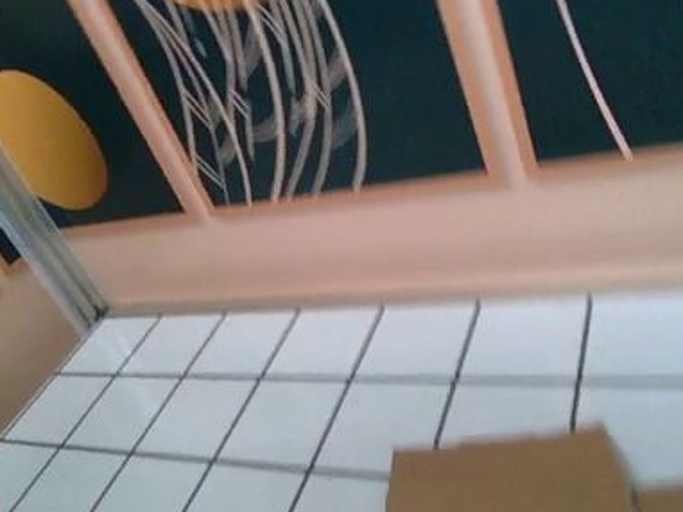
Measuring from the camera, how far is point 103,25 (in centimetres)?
67.5

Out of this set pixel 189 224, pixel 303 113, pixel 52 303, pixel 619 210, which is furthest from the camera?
pixel 52 303

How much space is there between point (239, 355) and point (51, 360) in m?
0.322

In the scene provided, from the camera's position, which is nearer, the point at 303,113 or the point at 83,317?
the point at 303,113

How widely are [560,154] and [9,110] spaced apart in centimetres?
60.0

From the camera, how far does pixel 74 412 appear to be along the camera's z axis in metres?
0.757

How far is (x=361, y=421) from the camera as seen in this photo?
0.594 meters

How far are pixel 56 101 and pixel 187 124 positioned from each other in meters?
0.163

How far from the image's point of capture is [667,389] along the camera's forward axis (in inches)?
20.07

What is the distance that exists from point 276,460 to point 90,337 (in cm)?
39.0

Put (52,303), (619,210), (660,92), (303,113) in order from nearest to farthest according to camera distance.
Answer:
(660,92) → (619,210) → (303,113) → (52,303)

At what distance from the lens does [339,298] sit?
2.456 ft

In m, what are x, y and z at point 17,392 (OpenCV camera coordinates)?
(-0.397, 0.167, 0.856)

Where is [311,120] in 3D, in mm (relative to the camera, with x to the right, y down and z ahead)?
(-28, -125, 656)

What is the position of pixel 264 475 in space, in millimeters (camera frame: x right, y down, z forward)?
(-64, 182, 584)

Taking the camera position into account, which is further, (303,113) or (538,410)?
(303,113)

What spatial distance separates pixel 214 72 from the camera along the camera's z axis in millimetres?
661

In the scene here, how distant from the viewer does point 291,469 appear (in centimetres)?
57.7

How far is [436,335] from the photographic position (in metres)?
0.647

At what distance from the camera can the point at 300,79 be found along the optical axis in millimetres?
633

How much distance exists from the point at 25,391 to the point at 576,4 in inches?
29.23

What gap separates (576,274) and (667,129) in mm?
154

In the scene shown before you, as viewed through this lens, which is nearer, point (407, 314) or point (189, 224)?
point (407, 314)
